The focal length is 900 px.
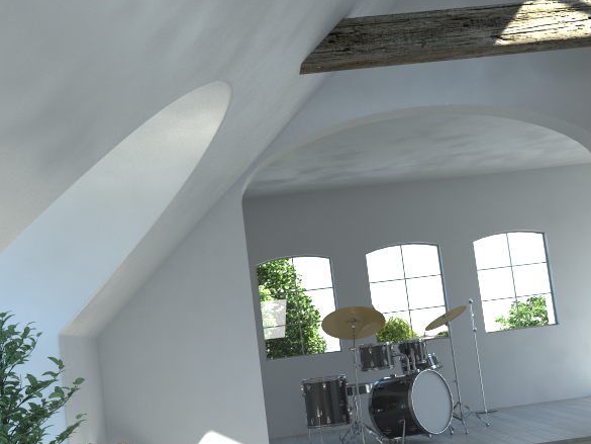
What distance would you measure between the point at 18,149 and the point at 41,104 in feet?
0.52

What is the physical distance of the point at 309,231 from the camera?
11.2 meters

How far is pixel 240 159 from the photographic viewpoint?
17.9 ft

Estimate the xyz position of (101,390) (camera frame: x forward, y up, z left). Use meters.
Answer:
(5.71, -1.07, 1.23)

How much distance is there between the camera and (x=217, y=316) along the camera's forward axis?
5.88 metres

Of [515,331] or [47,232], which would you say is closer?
[47,232]

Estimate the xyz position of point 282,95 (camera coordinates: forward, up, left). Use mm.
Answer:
(5059, 710, 73)

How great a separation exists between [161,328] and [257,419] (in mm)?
859

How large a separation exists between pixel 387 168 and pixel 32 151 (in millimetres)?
7949

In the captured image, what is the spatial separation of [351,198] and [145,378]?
19.3 ft

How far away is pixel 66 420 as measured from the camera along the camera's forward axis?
181 inches

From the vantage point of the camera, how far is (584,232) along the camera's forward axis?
11.4 meters

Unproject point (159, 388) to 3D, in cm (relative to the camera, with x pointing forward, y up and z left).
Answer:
(580, -108, 88)

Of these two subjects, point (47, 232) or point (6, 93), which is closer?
point (6, 93)

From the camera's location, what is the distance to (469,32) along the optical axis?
4911mm

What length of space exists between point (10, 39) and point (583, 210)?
34.3 feet

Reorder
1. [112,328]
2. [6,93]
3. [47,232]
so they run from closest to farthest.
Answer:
[6,93] < [47,232] < [112,328]

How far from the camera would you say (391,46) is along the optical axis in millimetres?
4876

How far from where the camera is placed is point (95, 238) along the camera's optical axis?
4.63 meters

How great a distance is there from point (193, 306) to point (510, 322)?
6.41 m

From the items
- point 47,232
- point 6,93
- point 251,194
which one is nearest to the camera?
point 6,93

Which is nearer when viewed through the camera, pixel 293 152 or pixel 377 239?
pixel 293 152

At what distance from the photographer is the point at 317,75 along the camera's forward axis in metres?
5.59
